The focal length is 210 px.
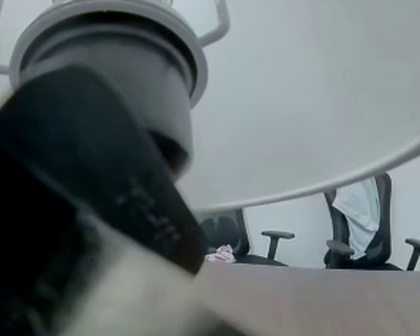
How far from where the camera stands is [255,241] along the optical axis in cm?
169.0

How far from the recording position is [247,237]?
1.637 meters

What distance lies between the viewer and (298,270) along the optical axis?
0.508m

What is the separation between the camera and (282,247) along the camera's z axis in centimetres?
162.6

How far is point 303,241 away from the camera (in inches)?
62.42

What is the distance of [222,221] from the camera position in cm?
159.7

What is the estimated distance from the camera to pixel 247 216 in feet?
5.689
